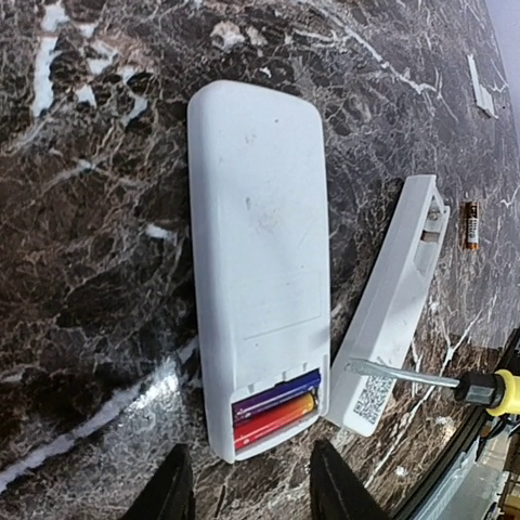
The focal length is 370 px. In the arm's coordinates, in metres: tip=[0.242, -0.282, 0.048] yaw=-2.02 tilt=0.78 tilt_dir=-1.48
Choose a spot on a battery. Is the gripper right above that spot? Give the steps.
Battery: pixel (273, 419)
Where the gripper would land: (182, 412)
Gap right in the picture: about 0.029 m
Gap up in the picture: about -0.006 m
Picture right, in the arm's axes = (cos(yaw), sin(yaw)) = (cos(-2.02), sin(-2.02)) = (-0.434, -0.901)
Picture up, in the arm's axes = (-sin(yaw), cos(yaw)) = (0.901, -0.434)
Move = gap right * picture right + gap up * picture up = 0.029 * (-0.434, -0.901) + (-0.006) * (0.901, -0.434) = (-0.018, -0.024) m
Goal = tip + move = (0.242, -0.282) + (-0.018, -0.024) = (0.224, -0.306) m
Length of the move = sqrt((-0.018)^2 + (-0.024)^2) = 0.030 m
Lined up (within 0.02 m)? 0.030 >= 0.02, so no
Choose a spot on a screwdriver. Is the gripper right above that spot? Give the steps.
Screwdriver: pixel (505, 392)
Where the gripper would land: (182, 412)
Gap right in the picture: about 0.090 m
Gap up in the picture: about 0.000 m
Picture right, in the arm's axes = (cos(yaw), sin(yaw)) = (cos(-2.02), sin(-2.02)) = (-0.434, -0.901)
Picture up, in the arm's axes = (-sin(yaw), cos(yaw)) = (0.901, -0.434)
Move = gap right * picture right + gap up * picture up = 0.090 * (-0.434, -0.901) + 0.000 * (0.901, -0.434) = (-0.039, -0.081) m
Goal = tip + move = (0.242, -0.282) + (-0.039, -0.081) = (0.203, -0.363) m
Length of the move = sqrt((-0.039)^2 + (-0.081)^2) = 0.090 m
Lined up (within 0.02 m)? 0.090 >= 0.02, so no
